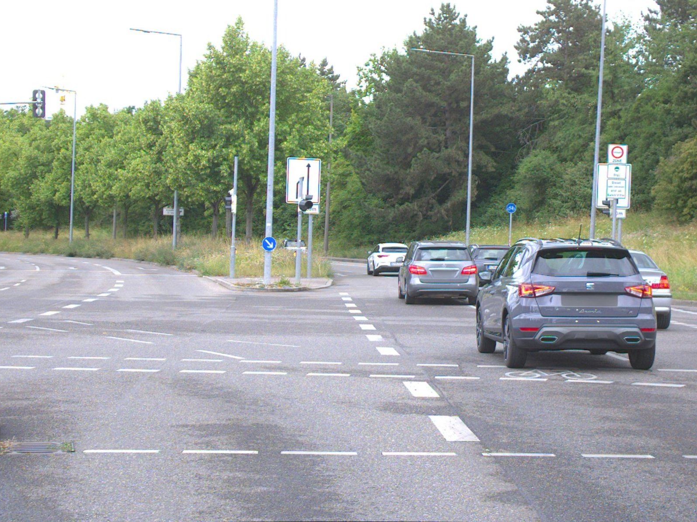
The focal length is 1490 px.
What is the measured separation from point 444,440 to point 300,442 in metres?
1.10

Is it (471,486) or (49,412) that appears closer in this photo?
(471,486)

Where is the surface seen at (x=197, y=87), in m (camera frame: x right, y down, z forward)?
(-7.30, -8.37, 72.09)

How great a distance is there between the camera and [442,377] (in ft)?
52.2

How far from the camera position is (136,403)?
13.2 m

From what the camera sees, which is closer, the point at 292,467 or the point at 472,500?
the point at 472,500

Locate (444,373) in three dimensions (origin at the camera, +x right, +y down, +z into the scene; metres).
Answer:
(1.07, 1.25, 16.81)

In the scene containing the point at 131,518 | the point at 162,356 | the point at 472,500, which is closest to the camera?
the point at 131,518

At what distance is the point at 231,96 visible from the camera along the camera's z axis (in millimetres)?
62853

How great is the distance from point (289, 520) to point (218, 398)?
230 inches

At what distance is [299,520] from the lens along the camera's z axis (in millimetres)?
7981

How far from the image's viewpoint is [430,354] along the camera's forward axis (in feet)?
64.7

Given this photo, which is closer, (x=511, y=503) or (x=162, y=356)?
(x=511, y=503)

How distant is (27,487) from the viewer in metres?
8.93

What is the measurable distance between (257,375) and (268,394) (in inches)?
82.6

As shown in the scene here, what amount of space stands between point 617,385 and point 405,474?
21.7ft

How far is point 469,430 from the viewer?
1163cm

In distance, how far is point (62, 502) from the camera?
332 inches

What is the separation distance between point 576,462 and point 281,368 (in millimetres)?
7210

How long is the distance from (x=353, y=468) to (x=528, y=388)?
5.60 m

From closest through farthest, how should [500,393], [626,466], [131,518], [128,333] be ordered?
[131,518] → [626,466] → [500,393] → [128,333]

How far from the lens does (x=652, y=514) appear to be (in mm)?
8274

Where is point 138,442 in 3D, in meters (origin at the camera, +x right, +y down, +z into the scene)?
(-1.52, 1.30, 10.79)
